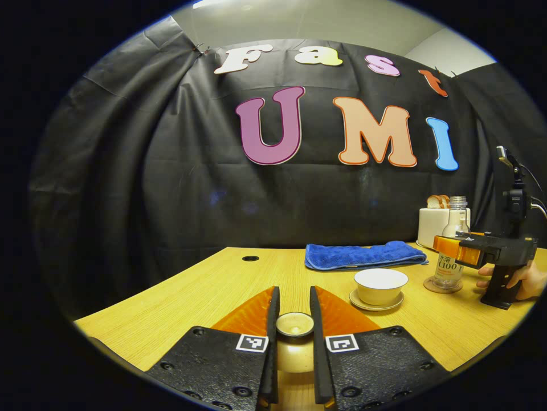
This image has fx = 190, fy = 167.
The teacup lid at column 296, row 324 from pixel column 274, row 249, distance? 56.0 cm.
Pixel column 203, row 331 from pixel column 282, row 343, distance? 4.4 cm.
Along the viewing direction, how far away is the teacup lid at column 296, row 324? 8.9 cm.
